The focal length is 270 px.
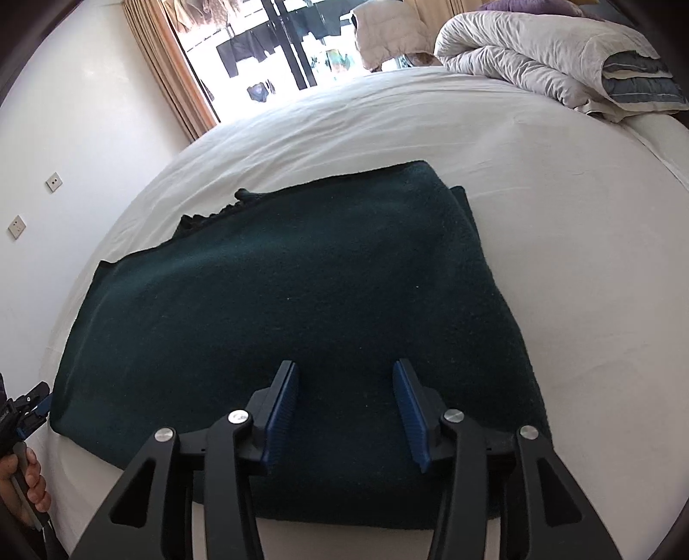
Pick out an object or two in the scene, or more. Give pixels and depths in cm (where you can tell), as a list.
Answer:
- folded dark green fleece cloth (301,293): 15.4 cm
- bed (538,181): 19.4 cm
- rolled grey-white duvet (530,56)

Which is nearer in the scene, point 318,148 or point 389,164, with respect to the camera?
point 389,164

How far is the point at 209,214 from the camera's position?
1.032ft

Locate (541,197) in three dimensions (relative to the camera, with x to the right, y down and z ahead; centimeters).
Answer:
(17.8, -9.3, 18.0)

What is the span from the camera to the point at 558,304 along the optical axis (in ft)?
0.41

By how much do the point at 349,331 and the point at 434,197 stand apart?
11.9 centimetres

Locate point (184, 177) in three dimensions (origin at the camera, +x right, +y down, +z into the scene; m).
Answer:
(-0.399, -0.301, 0.516)

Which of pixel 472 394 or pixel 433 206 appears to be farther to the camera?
pixel 433 206

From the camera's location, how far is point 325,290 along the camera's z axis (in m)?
0.15

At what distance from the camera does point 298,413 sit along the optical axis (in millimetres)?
113

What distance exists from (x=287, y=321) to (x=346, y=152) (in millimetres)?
264

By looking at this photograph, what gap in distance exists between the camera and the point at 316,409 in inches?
4.43

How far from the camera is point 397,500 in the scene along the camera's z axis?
0.08 meters

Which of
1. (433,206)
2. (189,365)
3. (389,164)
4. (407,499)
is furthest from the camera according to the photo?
(389,164)

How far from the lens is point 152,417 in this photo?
0.413 feet

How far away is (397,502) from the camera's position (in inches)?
3.17

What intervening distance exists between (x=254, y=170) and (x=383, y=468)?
16.12 inches

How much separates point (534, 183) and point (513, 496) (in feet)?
0.87
